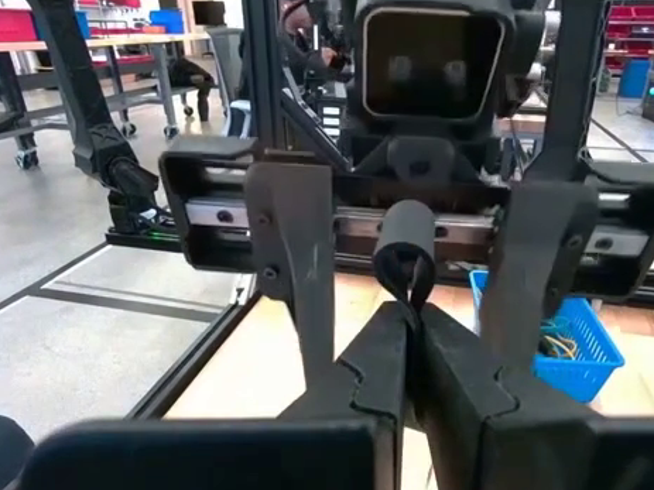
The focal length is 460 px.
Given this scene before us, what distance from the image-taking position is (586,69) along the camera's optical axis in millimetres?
437

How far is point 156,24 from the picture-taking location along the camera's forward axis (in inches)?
185.05

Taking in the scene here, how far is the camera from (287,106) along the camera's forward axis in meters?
0.557

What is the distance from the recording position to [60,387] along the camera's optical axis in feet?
5.524

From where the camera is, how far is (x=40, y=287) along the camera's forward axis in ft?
7.693

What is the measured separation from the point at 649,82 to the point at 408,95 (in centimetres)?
619.6

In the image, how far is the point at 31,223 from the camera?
3.063 m

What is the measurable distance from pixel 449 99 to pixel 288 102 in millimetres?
422

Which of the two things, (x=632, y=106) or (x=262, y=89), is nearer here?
(x=262, y=89)

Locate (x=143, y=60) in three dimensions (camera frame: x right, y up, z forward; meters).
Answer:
(-1.881, 1.913, 4.918)

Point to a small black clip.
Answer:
[406,247]

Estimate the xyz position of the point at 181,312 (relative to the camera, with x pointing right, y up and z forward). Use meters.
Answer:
(-0.633, -0.298, 2.090)

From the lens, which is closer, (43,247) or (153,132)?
(43,247)

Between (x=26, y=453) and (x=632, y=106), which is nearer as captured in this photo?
(x=26, y=453)

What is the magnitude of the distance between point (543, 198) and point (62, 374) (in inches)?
77.27

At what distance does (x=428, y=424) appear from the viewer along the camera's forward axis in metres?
0.090

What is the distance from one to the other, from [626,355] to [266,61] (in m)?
0.510

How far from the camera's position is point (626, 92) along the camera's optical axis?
514.8 cm
